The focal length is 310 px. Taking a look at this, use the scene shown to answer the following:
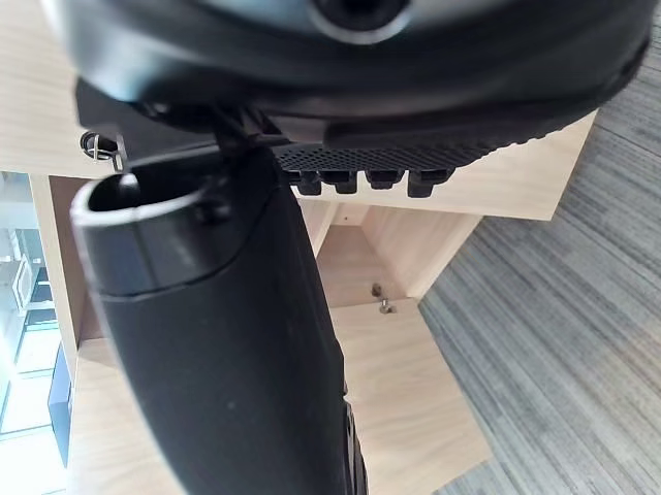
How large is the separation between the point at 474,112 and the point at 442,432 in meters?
0.826

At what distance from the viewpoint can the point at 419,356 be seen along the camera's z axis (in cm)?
83.2

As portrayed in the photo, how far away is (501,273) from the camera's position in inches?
30.78

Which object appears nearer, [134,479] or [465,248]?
[134,479]

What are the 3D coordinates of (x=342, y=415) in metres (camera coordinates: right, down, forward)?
(0.001, 0.040, 0.077)

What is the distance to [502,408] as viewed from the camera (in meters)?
0.772

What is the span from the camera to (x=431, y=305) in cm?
96.7

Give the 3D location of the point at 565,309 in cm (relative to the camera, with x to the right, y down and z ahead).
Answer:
(48.6, 12.4, 66.0)

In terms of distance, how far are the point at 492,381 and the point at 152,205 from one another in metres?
0.928

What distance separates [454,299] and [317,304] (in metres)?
0.902

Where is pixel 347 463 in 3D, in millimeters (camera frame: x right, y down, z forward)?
(3, 53, 78)

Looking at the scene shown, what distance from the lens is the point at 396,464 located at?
0.626 m

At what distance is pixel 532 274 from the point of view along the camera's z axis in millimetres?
720

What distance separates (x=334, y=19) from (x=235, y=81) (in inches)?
0.66

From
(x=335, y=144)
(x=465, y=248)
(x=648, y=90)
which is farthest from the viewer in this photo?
(x=465, y=248)

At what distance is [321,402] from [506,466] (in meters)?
0.950

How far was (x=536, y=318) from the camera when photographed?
70.9cm

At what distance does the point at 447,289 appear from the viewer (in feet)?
3.009

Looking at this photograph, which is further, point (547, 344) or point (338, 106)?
point (547, 344)

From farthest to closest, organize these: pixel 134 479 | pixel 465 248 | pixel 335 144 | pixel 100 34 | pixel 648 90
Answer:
pixel 465 248, pixel 648 90, pixel 134 479, pixel 335 144, pixel 100 34

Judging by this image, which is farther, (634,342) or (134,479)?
(634,342)

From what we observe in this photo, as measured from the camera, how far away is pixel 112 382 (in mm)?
510
